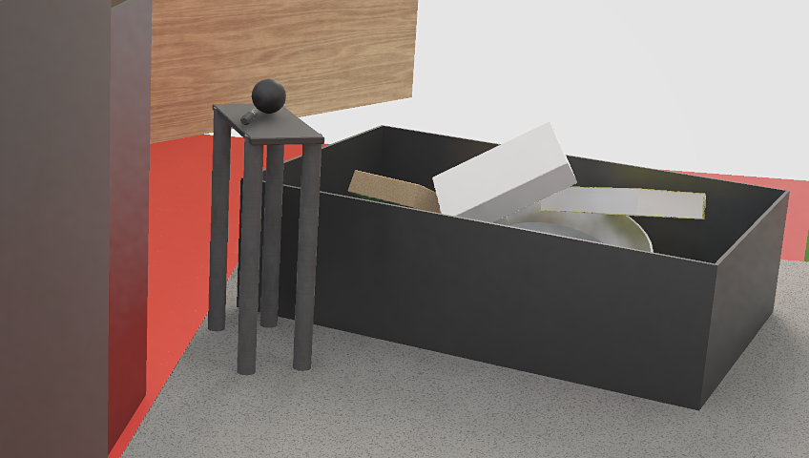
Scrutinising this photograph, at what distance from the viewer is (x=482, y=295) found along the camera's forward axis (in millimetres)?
1732

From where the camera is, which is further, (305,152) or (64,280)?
(64,280)

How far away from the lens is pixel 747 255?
1.753 m

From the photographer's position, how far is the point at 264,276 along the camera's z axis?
1802 mm

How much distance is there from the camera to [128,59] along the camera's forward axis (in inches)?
130.92

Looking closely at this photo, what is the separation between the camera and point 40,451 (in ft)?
6.685

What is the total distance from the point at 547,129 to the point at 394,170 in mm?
369

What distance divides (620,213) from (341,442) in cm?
51.6

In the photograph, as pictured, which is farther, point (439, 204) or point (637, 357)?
point (439, 204)

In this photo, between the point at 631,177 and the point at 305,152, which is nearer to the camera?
the point at 305,152

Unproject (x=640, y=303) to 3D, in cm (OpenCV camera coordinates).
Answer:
(26.3, 8.3, 165.0)

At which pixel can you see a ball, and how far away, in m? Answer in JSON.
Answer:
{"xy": [268, 95], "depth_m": 1.686}

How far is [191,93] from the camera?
658.4 centimetres

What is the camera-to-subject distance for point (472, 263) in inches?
68.02

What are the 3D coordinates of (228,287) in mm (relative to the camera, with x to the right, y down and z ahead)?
(-233, 78, 1956)

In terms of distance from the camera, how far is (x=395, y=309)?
1786 millimetres

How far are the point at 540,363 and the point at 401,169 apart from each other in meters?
0.551

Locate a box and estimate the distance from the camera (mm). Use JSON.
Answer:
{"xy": [506, 177], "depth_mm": 1830}

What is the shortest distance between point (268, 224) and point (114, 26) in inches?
60.25
